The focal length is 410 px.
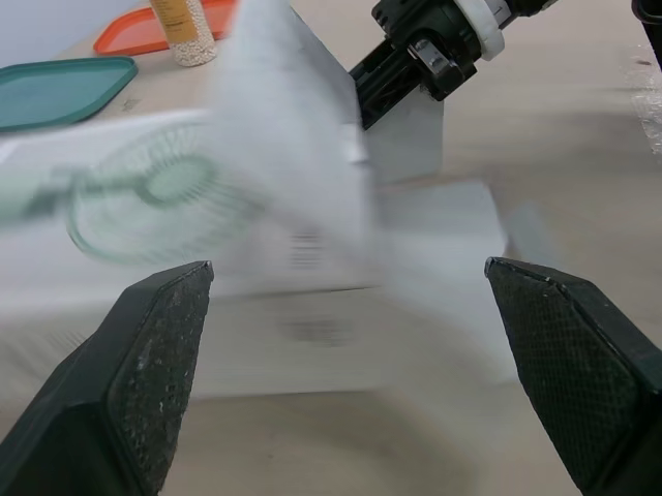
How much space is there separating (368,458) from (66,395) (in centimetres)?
15.3

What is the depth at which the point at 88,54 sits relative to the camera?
0.620 meters

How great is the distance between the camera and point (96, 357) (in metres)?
0.060

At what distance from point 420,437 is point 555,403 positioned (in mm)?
119

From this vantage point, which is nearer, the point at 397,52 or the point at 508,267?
the point at 508,267

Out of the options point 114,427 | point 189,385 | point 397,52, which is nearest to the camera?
point 114,427

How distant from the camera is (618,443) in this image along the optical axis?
60 mm

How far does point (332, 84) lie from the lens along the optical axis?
0.549 feet

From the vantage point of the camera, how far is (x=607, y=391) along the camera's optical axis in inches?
2.42

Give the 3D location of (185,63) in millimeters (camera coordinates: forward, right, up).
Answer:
(514, -185, 231)

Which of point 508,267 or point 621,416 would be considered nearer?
point 621,416

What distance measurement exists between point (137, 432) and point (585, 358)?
72 mm

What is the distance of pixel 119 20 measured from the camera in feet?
2.185

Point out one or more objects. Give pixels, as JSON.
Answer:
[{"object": "box", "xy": [291, 208]}]

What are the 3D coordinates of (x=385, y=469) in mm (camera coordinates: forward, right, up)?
(173, 23, -97)

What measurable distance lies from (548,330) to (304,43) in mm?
140

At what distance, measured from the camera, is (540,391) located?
79 millimetres

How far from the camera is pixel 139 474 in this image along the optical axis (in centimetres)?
6.0
